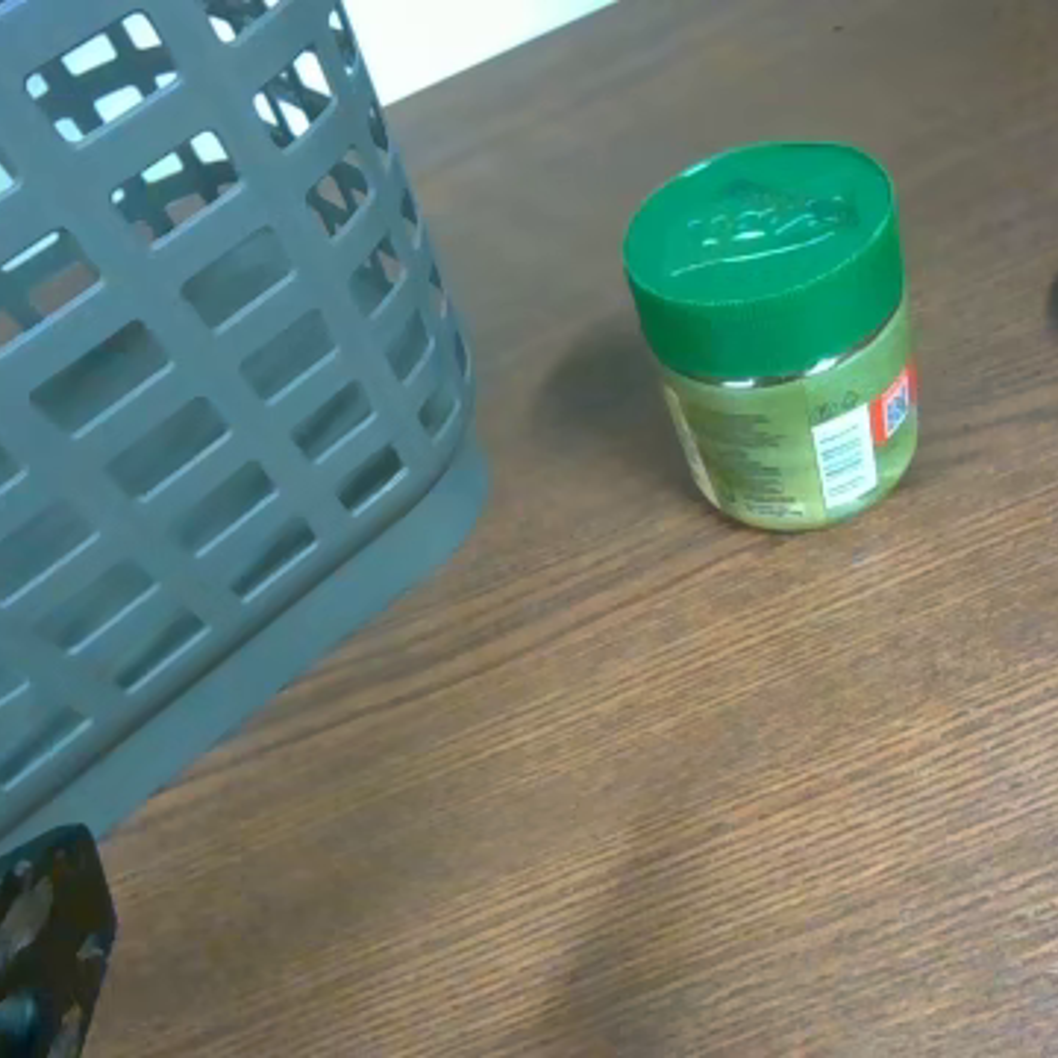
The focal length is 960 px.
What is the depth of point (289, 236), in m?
0.22
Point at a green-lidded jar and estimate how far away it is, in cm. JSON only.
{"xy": [765, 254], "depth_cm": 22.1}
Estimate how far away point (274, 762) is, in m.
0.28
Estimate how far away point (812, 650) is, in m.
0.25
